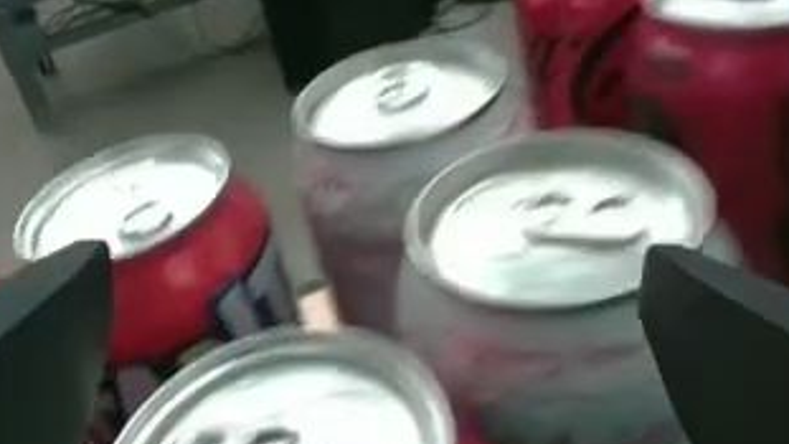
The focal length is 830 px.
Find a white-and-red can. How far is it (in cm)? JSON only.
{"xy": [417, 100], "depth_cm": 20.7}
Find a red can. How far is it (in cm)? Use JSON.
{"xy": [757, 24], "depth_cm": 19.4}
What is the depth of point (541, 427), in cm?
13.9
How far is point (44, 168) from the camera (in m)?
2.54
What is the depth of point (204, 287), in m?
0.18
